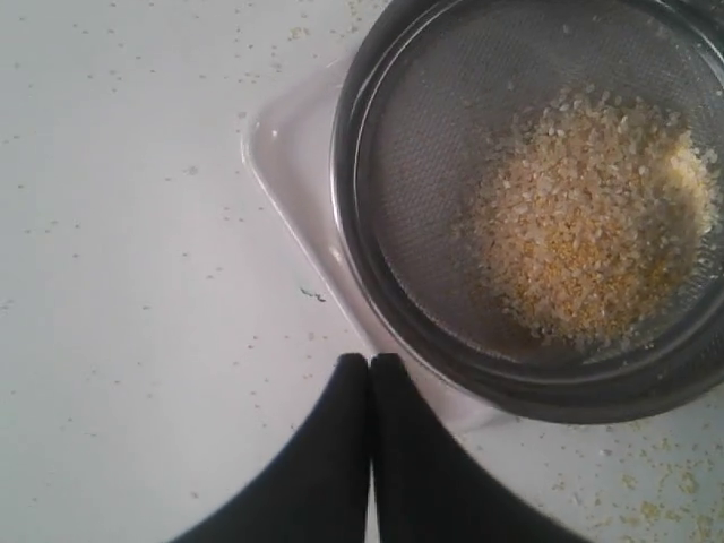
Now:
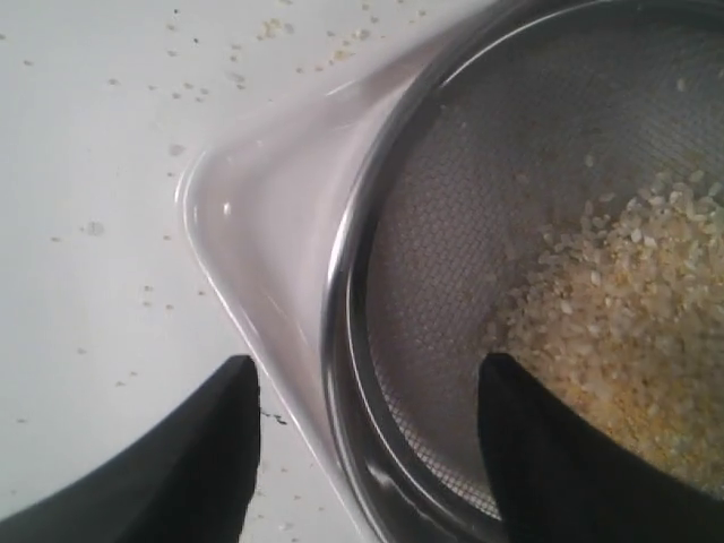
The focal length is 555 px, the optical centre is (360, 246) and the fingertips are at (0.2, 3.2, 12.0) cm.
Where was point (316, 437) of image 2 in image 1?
[348, 307]
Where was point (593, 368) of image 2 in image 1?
[530, 222]
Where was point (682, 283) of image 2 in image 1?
[586, 155]
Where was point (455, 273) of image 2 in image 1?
[430, 176]
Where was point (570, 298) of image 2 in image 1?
[510, 179]
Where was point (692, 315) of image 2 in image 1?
[594, 173]
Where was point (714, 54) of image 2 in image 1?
[589, 5]
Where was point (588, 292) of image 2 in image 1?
[521, 173]
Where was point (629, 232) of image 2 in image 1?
[546, 130]
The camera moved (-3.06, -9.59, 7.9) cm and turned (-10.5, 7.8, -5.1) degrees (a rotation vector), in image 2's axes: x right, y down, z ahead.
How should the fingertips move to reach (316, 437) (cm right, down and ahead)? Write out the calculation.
In image 1: (348, 307)
Lens distortion: small
Without the rotation = (348, 307) rotated by (10.5, -7.8, 5.1) degrees = (271, 200)
Shift in y = 200 − 437 = -237 px
Pixels from centre = 200 − 246 = -46 px
Depth = (focal length × move down − pixels from centre × move ahead) / shift = (555 × (-9.59) − (-46) × 7.9) / (-237) = (-5322.45 − (-363.4)) / (-237) = -4959.05 / (-237) = 20.9 cm
Right of the camera = (x − centre x) × depth / focal length = (316 − 360) × 20.9 / 555 = -1.7 cm
Down from the camera = (y − centre y) × depth / focal length = (437 − 246) × 20.9 / 555 = 7.2 cm
Offset = (right, down, depth) − fingertips = (-1.7, 7.2, 20.9) − (0.2, 3.2, 12.0) = (-1.9, 4.0, 8.9) cm
Between the fingers? no
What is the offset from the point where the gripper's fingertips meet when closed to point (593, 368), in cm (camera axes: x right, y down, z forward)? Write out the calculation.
In image 1: (530, 222)
Lens distortion: small
Without the rotation = (530, 222) rotated by (10.5, -7.8, 5.1) degrees = (459, 132)
Shift in y = 132 − 368 = -236 px
Pixels from centre = 132 − 246 = -114 px
Depth = (focal length × move down − pixels from centre × move ahead) / shift = (555 × (-9.59) − (-114) × 7.9) / (-236) = (-5322.45 − (-900.6)) / (-236) = -4421.85 / (-236) = 18.7 cm
Right of the camera ≈ 7.7 cm
Down from the camera ≈ 4.0 cm
Offset = (right, down, depth) − fingertips = (7.7, 4.0, 18.7) − (0.2, 3.2, 12.0) = (7.5, 0.8, 6.7) cm
Between the fingers? no
